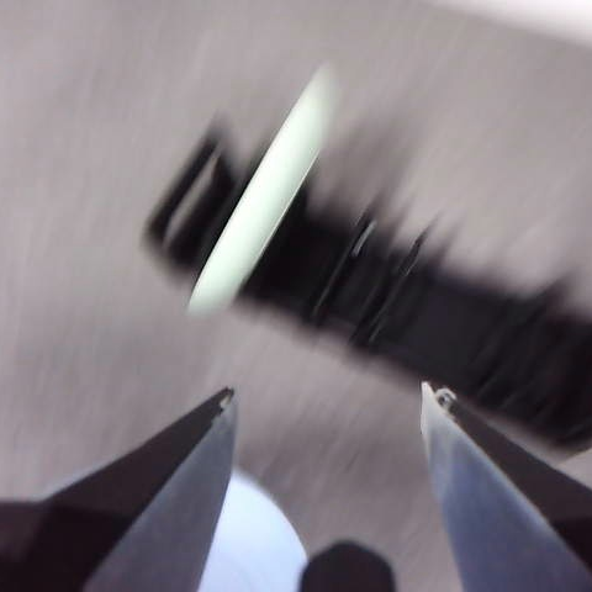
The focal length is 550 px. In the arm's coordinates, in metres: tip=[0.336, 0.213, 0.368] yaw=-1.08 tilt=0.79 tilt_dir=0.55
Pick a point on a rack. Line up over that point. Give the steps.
Rack: at (465, 321)
Spot straight below the gripper: (359, 501)
Offset right in the image ≈ 0.098 m
Offset up in the image ≈ 0.153 m
Image right, in the arm's axes = (cos(yaw), sin(yaw)) = (cos(-1.08), sin(-1.08)) = (0.471, -0.882)
Image up, in the arm's axes = (-sin(yaw), cos(yaw)) = (0.882, 0.471)
Move = offset right × image right + offset up × image up = 0.098 × (0.471, -0.882) + 0.153 × (0.882, 0.471) = (0.181, -0.014) m
Goal = tip + move = (0.336, 0.213) + (0.181, -0.014) = (0.517, 0.199) m
Distance to move = √(0.181² + (-0.014)²) = 0.182 m
Lined up before moving (within 0.02 m)? 0.182 ≥ 0.02, so no
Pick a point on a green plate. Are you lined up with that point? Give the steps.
Green plate: at (262, 190)
Spot straight below the gripper: (359, 501)
Offset right in the image ≈ -0.060 m
Offset up in the image ≈ 0.177 m
Image right, in the arm's axes = (cos(yaw), sin(yaw)) = (cos(-1.08), sin(-1.08)) = (0.471, -0.882)
Image up, in the arm's axes = (-sin(yaw), cos(yaw)) = (0.882, 0.471)
Move = offset right × image right + offset up × image up = -0.060 × (0.471, -0.882) + 0.177 × (0.882, 0.471) = (0.128, 0.136) m
Goal = tip + move = (0.336, 0.213) + (0.128, 0.136) = (0.464, 0.349) m
Distance to move = √(0.128² + 0.136²) = 0.187 m
Lined up (within 0.02 m)? 0.187 ≥ 0.02, so no
